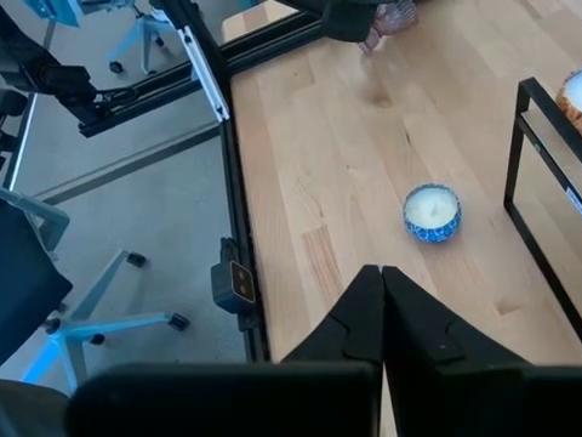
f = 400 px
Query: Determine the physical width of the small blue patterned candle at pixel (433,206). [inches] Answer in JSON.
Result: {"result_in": 2.4}
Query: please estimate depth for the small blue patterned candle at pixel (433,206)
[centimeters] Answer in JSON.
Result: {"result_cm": 42.9}
